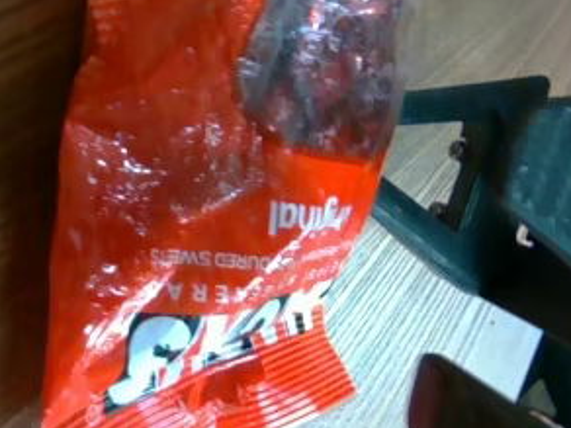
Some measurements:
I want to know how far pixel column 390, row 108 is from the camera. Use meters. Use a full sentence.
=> Pixel column 390, row 108 lies at roughly 0.142 m from the camera.
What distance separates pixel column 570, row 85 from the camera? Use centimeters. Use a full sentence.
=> From the lens, pixel column 570, row 85 is about 54.7 cm away.
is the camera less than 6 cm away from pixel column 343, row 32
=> No
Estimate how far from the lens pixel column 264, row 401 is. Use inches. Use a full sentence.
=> Seen from the camera, pixel column 264, row 401 lies at a depth of 6.1 in.
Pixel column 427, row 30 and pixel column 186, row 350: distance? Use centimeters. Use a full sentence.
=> The Euclidean distance from pixel column 427, row 30 to pixel column 186, row 350 measures 18.6 cm.
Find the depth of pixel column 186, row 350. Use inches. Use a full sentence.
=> From where the picture was taken, pixel column 186, row 350 is about 4.8 in away.
